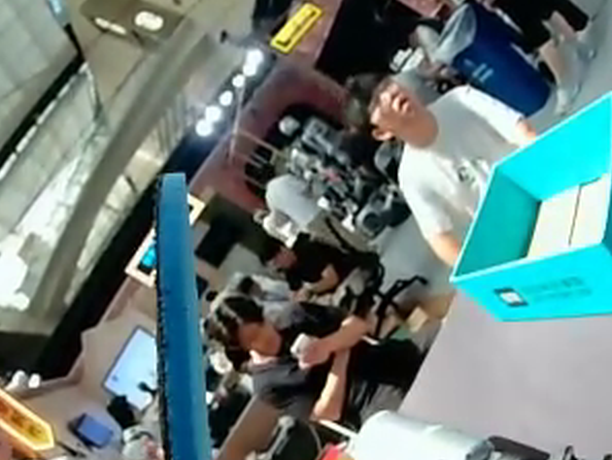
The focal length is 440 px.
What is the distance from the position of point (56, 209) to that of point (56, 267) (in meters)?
0.955

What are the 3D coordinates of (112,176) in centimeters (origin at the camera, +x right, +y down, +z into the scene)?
(-295.8, -94.4, 632.6)

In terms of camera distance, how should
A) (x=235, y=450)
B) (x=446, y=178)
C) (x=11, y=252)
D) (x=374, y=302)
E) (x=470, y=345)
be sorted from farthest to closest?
(x=11, y=252) > (x=374, y=302) > (x=235, y=450) > (x=446, y=178) > (x=470, y=345)

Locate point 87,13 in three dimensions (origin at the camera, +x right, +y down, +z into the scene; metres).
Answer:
(-2.843, -3.360, 5.219)

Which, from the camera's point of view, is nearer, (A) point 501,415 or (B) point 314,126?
(A) point 501,415

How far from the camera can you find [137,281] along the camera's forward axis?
268.72 inches

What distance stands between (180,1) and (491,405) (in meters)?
6.552

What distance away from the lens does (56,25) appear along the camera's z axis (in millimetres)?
4927

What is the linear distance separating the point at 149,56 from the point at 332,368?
5910mm

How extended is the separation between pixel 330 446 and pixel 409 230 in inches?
110.48

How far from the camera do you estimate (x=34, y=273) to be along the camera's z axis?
5.831 m

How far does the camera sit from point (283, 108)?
6.534 metres

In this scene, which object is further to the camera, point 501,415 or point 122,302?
point 122,302

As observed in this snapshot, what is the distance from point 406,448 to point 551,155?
0.604 m

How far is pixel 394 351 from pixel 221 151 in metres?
5.692

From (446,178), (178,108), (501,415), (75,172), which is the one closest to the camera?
(501,415)

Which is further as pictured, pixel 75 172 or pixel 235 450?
pixel 75 172

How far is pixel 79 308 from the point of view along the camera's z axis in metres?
6.518

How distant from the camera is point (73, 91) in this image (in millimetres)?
5575

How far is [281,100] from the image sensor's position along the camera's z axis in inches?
256.49

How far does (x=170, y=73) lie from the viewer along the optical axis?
6.215 metres

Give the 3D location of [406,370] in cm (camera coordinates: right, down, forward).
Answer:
(39.0, 49.4, 152.7)

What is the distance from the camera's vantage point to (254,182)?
6810 millimetres
